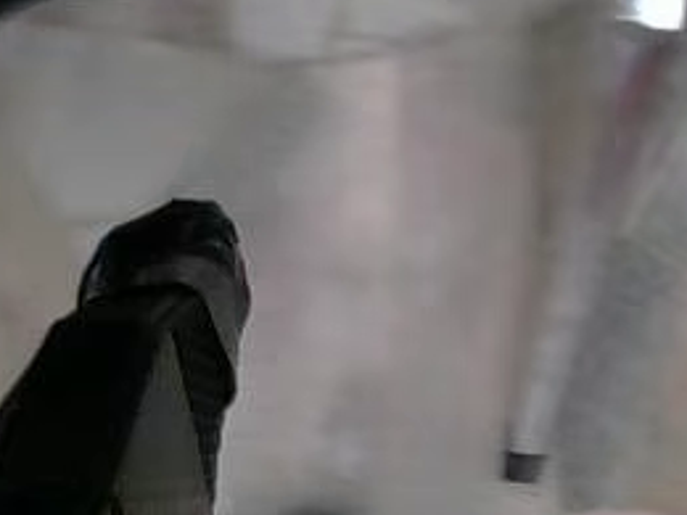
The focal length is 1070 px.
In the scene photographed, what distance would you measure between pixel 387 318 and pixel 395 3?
19.5cm

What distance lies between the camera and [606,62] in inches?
25.61

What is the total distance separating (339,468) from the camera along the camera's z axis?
0.637 m

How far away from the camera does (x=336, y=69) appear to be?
0.656 m

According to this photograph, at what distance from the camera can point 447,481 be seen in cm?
63.6

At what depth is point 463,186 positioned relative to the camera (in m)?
0.647

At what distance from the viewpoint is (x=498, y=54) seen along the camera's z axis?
2.142ft

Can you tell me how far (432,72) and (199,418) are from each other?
1.930 feet

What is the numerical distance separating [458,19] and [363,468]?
0.280 m

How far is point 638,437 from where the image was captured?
638 millimetres

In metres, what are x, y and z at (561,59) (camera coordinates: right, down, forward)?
(0.134, -0.122, 0.651)

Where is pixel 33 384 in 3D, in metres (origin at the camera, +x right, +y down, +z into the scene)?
(-0.020, 0.008, 0.070)

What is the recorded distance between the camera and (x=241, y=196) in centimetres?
64.9

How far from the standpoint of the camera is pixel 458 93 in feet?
2.137

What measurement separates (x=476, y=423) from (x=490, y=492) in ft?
0.136

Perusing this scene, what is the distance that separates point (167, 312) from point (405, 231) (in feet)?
1.875

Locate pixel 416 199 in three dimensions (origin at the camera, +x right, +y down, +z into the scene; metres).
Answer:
(0.044, -0.036, 0.647)
